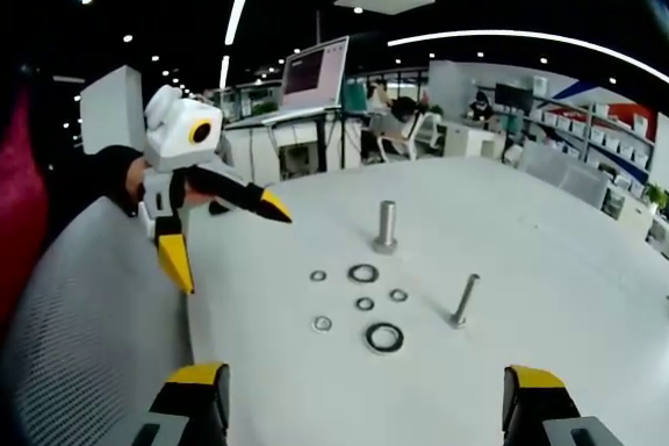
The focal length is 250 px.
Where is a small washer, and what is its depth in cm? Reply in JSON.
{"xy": [360, 273], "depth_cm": 28.4}
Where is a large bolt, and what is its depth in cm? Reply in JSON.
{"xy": [386, 244], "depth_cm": 31.7}
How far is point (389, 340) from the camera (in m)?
0.208
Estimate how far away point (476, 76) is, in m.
2.800
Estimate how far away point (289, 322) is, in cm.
22.4
